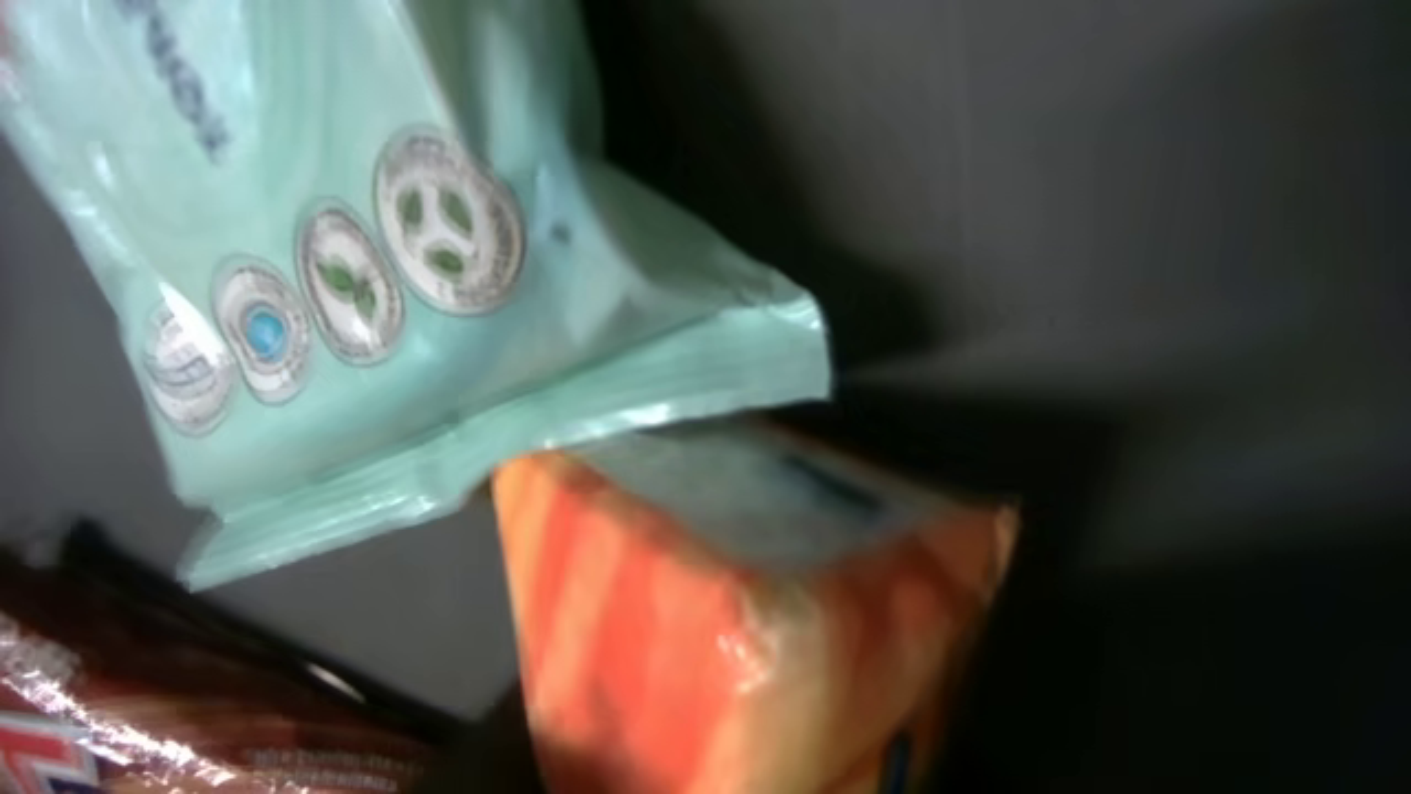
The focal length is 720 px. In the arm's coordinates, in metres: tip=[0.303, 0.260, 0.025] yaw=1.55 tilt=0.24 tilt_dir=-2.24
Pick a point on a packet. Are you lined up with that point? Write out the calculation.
Packet: at (228, 142)
Where the gripper would land: (712, 622)
Error right in the picture ≈ -0.055 m
Error up in the picture ≈ 0.063 m
Picture right, in the arm's axes = (cos(yaw), sin(yaw)) = (cos(1.55), sin(1.55)) = (0.021, 1.000)
Picture up, in the arm's axes = (-sin(yaw), cos(yaw)) = (-1.000, 0.021)
Move = error right × picture right + error up × picture up = -0.055 × (0.021, 1.000) + 0.063 × (-1.000, 0.021) = (-0.064, -0.054) m
Goal = tip + move = (0.303, 0.260) + (-0.064, -0.054) = (0.239, 0.206) m
Distance to move = √((-0.064)² + (-0.054)²) = 0.084 m
Lined up (within 0.02 m)? 0.084 ≥ 0.02, so no
